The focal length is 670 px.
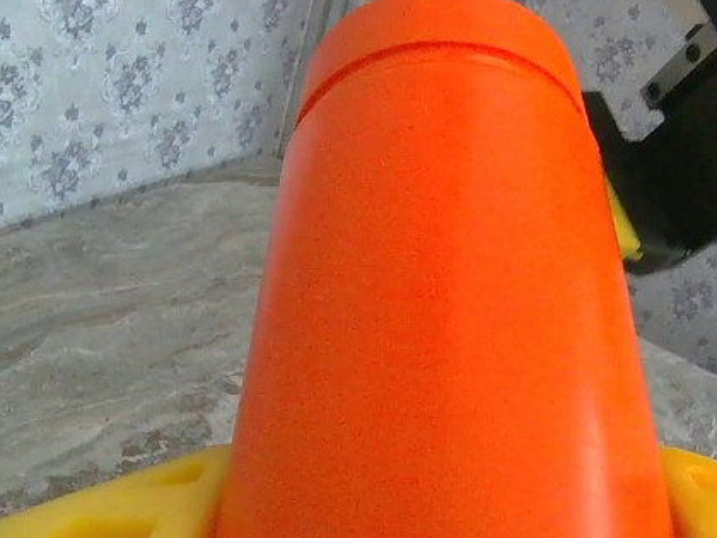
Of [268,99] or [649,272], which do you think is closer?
[649,272]

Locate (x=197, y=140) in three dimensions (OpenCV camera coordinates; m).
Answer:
(-0.156, -0.126, 0.671)

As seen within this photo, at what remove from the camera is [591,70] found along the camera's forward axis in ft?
2.084

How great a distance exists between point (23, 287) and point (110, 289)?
52 millimetres

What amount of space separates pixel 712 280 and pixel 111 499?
0.687 metres

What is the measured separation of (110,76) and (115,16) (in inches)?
1.84

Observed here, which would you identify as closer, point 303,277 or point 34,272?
point 303,277

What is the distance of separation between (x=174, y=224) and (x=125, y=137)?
0.085m

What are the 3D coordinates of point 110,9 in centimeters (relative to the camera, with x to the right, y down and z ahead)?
(-18.3, -19.3, 50.8)

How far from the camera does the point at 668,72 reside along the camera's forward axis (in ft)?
0.679

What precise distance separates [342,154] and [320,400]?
3.3cm

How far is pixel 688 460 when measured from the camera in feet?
0.253

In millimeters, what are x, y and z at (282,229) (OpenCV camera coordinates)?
(-10, -5, 88)

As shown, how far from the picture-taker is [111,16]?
512mm

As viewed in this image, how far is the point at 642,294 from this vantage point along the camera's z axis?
0.683 meters

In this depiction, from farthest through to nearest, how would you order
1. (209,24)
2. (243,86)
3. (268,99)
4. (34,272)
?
(268,99), (243,86), (209,24), (34,272)

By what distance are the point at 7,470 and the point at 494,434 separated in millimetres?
346

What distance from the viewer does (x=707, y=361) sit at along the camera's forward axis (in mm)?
673

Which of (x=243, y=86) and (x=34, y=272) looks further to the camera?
(x=243, y=86)

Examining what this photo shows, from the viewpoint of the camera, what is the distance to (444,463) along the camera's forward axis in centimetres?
6.1

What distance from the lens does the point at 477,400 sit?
2.51 inches

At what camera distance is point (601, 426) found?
6.6 centimetres

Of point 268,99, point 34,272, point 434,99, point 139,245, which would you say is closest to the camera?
point 434,99
